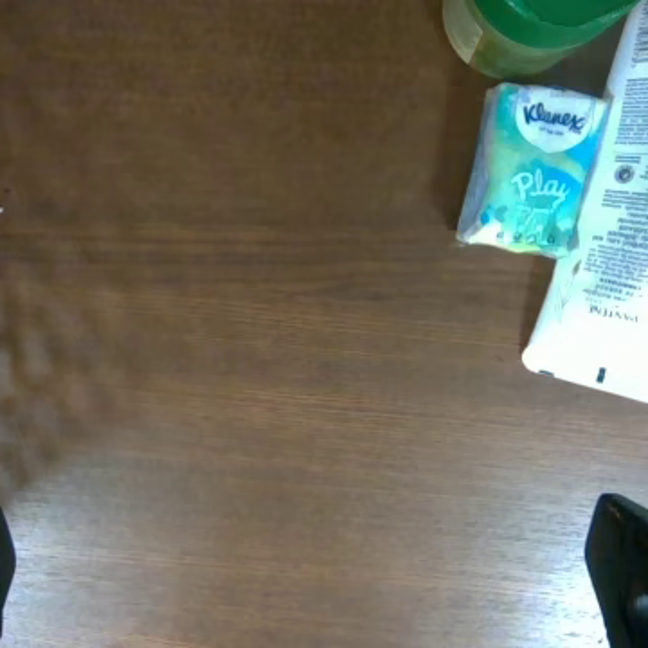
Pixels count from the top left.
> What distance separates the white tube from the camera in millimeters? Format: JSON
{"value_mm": 277}
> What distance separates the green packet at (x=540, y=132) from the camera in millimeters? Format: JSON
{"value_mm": 261}
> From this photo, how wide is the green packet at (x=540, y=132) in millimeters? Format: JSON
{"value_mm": 49}
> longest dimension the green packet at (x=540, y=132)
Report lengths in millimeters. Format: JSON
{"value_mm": 73}
